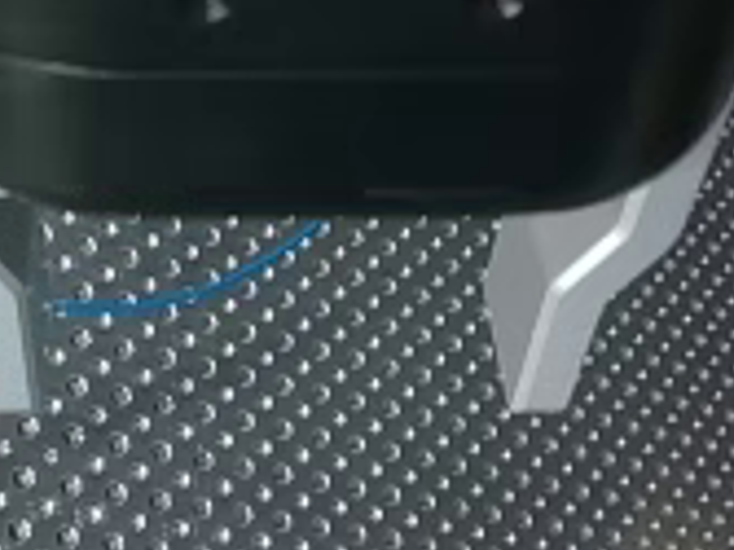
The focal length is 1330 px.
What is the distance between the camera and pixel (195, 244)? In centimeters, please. It's about 56.8 cm away.
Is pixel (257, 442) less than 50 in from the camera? Yes
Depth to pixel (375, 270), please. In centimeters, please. Depth: 63.2 cm.
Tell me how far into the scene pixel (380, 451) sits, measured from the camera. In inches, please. Roughly 23.6 in from the viewpoint.
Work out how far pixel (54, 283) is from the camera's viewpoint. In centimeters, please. It's 51.7 cm away.
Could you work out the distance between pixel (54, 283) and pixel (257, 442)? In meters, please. It comes to 0.110 m.
